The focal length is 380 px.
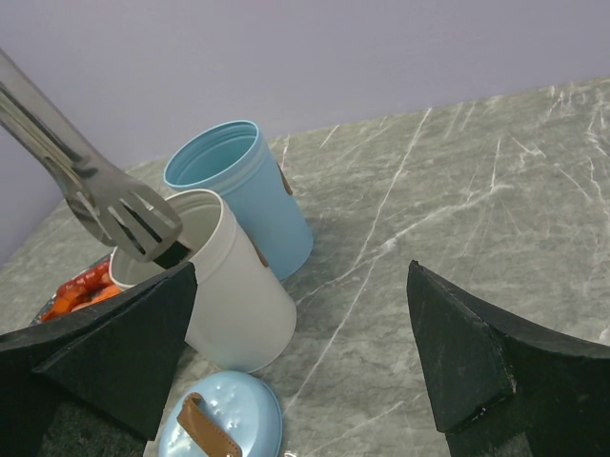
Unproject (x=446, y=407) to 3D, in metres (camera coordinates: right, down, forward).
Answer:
(0.037, 0.050, 0.103)

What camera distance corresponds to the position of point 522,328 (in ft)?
0.27

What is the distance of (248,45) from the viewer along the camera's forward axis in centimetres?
57.2

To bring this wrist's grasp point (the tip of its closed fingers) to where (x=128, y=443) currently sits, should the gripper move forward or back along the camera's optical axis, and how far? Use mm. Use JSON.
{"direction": "back", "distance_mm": 52}

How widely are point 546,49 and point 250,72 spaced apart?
0.42 meters

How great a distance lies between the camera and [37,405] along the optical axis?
0.216ft

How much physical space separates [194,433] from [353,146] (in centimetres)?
42.9

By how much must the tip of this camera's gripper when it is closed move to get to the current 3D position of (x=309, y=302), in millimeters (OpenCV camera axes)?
(2, 62, 250)

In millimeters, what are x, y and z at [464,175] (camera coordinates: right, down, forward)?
(183, -61, 449)

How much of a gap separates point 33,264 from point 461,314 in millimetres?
788

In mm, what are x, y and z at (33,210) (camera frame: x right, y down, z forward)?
(-594, -33, 792)

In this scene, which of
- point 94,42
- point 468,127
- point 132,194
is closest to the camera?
point 132,194

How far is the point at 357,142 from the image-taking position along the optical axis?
0.57 m

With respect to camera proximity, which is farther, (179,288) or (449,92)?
(449,92)

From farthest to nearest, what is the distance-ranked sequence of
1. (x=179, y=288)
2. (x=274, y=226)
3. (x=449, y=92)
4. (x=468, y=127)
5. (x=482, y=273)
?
(x=449, y=92) > (x=468, y=127) > (x=274, y=226) > (x=482, y=273) > (x=179, y=288)

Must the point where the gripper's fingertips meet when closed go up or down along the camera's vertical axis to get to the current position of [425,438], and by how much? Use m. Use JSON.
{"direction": "down", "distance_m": 0.139}

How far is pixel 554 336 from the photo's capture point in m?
0.08

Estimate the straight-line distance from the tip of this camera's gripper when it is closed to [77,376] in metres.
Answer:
0.09

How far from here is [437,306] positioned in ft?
0.36

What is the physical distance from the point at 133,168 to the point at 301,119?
40.4 cm

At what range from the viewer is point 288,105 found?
2.074ft

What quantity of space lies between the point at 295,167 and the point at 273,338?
1.002ft

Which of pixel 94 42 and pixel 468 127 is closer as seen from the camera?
pixel 468 127

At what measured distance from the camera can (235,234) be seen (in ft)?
1.01

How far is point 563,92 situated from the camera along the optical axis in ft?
1.61

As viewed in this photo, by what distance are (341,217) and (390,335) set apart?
174mm
